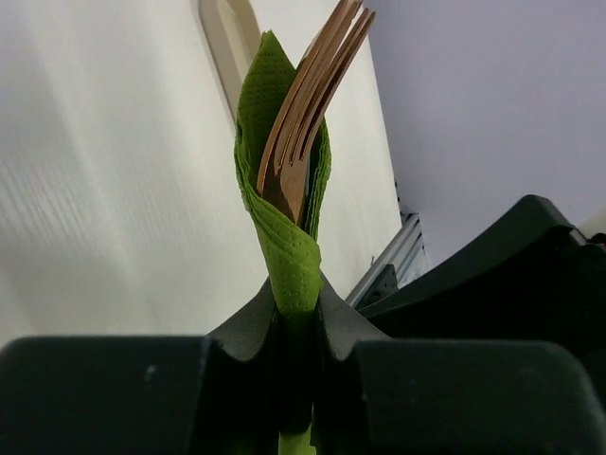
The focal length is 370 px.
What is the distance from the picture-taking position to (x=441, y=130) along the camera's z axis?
0.684 meters

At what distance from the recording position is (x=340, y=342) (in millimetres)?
74

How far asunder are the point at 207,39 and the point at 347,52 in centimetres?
24.2

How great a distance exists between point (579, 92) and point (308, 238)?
668mm

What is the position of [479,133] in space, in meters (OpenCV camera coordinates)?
(0.312, -0.171, 0.656)

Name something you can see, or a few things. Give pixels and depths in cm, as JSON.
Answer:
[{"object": "fork", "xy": [317, 95], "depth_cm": 9.7}, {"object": "napkin", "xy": [286, 242], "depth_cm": 9.6}]

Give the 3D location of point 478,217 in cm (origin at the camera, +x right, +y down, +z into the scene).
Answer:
(33.7, -2.3, 71.4)

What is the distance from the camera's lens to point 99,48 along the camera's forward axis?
215mm

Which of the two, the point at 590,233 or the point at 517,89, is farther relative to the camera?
the point at 517,89

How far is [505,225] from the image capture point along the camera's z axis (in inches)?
6.38

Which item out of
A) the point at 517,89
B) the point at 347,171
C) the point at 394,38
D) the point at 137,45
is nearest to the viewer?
the point at 137,45

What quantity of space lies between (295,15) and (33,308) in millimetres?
380

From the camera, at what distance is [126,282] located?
22.0 cm

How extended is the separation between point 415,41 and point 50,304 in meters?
0.676

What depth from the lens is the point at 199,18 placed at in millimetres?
285

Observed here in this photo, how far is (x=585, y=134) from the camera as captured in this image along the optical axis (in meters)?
0.584

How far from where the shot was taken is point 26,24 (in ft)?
0.606

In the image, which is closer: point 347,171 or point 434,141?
point 347,171
